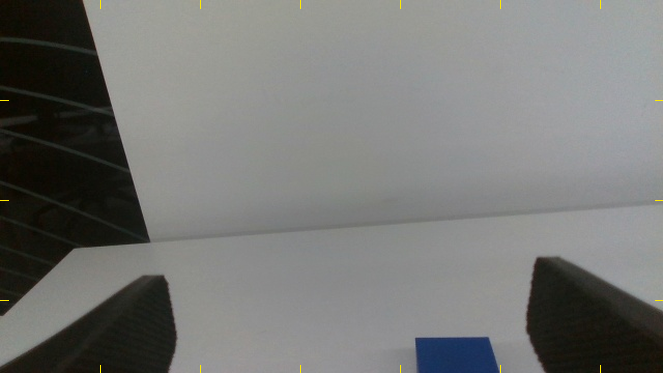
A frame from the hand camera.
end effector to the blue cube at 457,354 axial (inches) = 6.0
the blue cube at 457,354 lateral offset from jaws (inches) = 3.2 to the right
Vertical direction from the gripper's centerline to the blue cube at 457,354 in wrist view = down
